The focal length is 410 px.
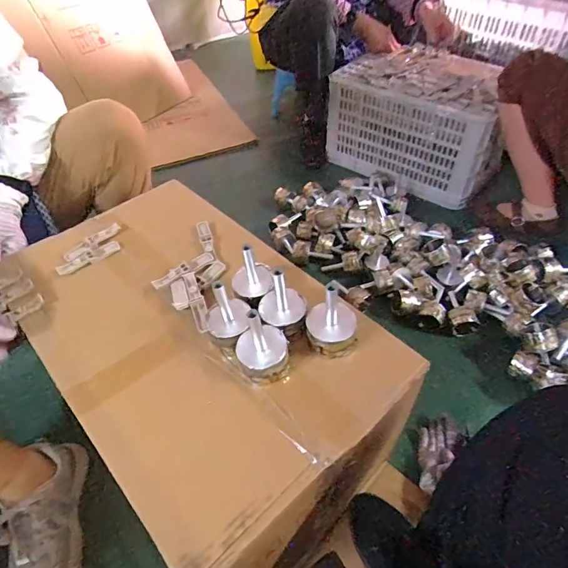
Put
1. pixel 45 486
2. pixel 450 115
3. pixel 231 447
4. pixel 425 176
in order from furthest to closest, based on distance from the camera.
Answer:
pixel 425 176 > pixel 450 115 > pixel 45 486 > pixel 231 447

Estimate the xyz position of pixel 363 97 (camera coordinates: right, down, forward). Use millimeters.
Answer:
(260, -606, 1323)

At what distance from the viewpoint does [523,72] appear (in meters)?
1.071

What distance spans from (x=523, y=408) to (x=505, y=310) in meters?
0.296

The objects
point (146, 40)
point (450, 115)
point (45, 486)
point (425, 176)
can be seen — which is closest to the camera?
point (45, 486)

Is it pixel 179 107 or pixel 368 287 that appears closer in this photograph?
pixel 368 287

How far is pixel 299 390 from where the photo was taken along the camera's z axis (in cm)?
50.0

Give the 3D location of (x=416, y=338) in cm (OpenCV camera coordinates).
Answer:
(31.7, 13.1, 97.5)

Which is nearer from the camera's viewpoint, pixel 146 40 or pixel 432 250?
pixel 432 250

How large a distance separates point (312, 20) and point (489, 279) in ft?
3.194

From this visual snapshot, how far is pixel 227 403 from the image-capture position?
19.47 inches

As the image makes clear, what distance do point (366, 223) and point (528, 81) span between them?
1.788 feet

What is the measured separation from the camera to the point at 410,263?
3.487 ft

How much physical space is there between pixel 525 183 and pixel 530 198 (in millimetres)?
47

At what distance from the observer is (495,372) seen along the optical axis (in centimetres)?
85.8

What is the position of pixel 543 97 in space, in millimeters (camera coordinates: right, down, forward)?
(645, -465, 1012)

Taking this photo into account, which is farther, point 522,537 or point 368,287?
point 368,287

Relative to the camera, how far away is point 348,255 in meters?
1.080

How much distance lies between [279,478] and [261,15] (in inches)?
66.94

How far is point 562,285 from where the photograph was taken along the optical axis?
0.973 meters

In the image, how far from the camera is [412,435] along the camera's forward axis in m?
0.804

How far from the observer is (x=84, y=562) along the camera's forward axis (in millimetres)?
670

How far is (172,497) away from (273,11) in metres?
1.645
